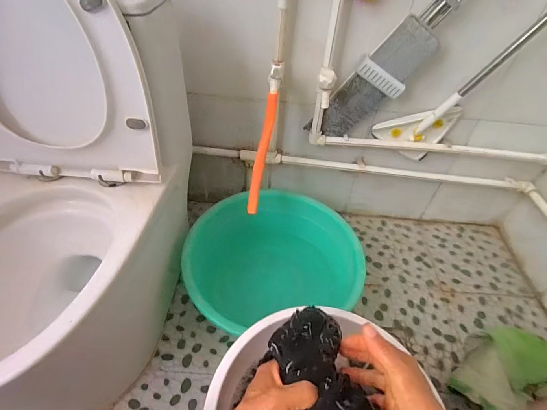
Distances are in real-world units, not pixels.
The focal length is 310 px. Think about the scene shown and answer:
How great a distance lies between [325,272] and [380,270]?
21.0cm

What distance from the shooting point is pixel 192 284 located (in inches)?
30.30

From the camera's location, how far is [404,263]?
42.02 inches

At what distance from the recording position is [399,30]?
0.71 m

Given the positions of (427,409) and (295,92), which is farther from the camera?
(295,92)

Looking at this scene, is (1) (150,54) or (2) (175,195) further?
(2) (175,195)

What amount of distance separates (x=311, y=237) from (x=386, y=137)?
15.00 inches

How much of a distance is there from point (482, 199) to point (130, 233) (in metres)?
1.12

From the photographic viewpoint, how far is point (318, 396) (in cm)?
32.5

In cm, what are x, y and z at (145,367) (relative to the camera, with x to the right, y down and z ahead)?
(-32.0, 40.6, 78.5)

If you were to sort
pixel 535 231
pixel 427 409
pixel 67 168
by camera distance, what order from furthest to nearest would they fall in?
1. pixel 535 231
2. pixel 67 168
3. pixel 427 409

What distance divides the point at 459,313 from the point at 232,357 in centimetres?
78.6

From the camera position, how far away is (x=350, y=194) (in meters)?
1.15

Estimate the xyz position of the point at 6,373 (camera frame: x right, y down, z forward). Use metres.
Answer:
(-0.370, 0.234, 0.437)

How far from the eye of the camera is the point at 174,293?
35.88 inches

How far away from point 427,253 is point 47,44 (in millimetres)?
1194

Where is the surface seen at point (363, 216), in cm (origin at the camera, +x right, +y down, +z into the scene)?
(34.9, 4.4, 122.3)

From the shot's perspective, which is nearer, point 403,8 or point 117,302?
point 117,302

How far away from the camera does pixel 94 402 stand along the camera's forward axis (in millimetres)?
713

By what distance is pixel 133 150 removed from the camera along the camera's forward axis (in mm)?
750

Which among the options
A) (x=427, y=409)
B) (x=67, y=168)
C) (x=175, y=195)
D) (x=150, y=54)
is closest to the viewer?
(x=427, y=409)

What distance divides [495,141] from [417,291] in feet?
1.72

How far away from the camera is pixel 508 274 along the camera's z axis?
1.05 m
